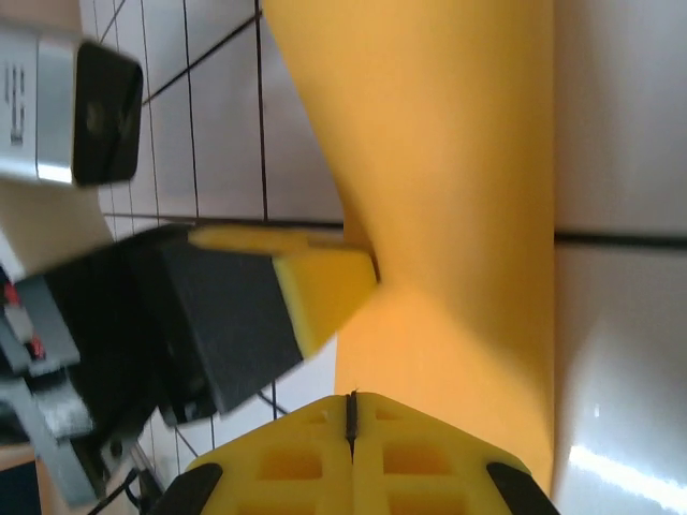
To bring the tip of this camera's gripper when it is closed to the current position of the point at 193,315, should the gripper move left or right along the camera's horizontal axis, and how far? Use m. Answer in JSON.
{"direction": "left", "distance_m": 0.047}

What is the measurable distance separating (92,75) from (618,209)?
14.4cm

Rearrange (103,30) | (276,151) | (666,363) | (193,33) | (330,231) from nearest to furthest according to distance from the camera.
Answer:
(666,363) < (330,231) < (276,151) < (193,33) < (103,30)

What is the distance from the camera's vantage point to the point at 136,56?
0.38 m

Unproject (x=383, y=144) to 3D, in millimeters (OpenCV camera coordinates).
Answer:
(14, -40, 144)

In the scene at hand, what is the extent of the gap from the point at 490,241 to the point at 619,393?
4.7 centimetres

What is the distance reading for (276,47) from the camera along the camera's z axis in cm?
19.4

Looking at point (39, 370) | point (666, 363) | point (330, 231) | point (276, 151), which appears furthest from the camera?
point (276, 151)

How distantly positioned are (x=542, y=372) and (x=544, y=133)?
0.06 m

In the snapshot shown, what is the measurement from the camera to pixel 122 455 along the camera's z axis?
126 millimetres

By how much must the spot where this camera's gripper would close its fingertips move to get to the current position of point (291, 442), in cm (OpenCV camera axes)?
(-1.1, -0.4, -2.3)

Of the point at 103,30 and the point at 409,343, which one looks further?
the point at 103,30

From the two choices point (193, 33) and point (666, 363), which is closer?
point (666, 363)

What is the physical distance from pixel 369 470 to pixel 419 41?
0.12 metres

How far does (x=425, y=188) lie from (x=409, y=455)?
84mm

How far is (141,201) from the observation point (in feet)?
1.35

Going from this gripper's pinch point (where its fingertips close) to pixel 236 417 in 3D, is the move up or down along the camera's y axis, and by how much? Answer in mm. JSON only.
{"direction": "down", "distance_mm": 68}

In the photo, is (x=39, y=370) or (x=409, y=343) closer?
(x=39, y=370)

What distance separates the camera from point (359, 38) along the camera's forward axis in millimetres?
145

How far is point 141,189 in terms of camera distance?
16.06 inches

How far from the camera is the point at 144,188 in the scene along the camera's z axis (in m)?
0.40

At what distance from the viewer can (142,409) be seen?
0.14m

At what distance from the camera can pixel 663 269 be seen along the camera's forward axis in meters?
0.09

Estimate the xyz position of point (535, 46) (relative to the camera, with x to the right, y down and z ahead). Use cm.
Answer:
(4.6, -5.2, 10.1)

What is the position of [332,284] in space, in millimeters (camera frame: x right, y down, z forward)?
(-4, 7, 138)

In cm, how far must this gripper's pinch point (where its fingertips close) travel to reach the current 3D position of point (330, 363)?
9.5

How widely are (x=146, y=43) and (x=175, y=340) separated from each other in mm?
319
